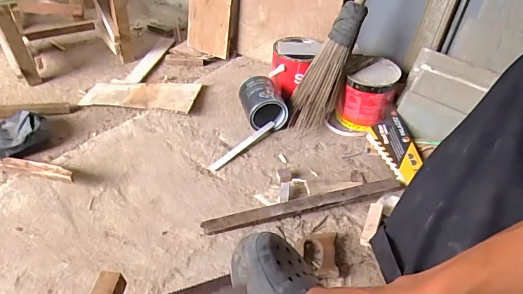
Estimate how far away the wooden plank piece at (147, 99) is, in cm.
122.1
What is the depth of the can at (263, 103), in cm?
112.4
